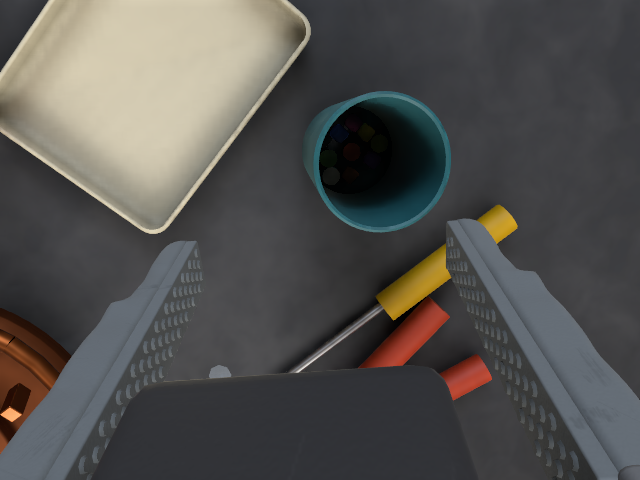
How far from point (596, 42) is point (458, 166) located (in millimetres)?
127

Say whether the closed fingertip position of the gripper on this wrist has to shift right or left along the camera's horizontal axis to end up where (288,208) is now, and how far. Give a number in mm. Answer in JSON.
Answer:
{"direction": "left", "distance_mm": 23}

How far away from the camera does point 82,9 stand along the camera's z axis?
1.022 feet

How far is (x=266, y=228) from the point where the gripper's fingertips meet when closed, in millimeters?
195

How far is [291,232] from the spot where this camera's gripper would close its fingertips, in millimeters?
195

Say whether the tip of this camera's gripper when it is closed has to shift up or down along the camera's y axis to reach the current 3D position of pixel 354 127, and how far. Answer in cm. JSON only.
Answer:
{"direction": "up", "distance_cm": 7.9}

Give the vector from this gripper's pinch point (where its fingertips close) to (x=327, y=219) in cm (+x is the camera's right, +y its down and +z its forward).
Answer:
(0.4, -1.9, 19.4)

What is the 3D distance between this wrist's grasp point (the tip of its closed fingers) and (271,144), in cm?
19.4

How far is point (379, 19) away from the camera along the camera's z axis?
33.5 centimetres

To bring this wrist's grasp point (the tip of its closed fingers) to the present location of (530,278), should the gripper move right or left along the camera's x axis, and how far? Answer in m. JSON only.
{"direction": "right", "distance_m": 0.051}

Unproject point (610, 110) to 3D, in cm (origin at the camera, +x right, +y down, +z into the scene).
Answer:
(20.9, -9.3, 36.5)

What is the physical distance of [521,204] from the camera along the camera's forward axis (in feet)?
1.230

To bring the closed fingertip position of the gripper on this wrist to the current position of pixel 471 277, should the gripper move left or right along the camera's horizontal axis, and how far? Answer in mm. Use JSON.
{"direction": "right", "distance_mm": 39}

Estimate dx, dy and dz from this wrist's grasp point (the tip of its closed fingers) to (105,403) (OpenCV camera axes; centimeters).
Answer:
(-4.2, 2.7, -7.1)

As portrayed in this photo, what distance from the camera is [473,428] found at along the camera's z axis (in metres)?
0.416

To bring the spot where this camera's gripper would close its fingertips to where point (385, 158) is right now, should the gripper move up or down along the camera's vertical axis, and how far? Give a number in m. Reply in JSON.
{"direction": "up", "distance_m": 0.060}

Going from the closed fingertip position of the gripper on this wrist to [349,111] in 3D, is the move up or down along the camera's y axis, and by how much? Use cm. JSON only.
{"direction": "up", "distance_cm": 9.0}

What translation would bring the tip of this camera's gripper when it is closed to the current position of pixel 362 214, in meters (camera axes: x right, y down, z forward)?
(0.023, -0.019, 0.114)

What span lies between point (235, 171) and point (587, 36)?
261 millimetres

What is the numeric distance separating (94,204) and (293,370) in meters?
0.184
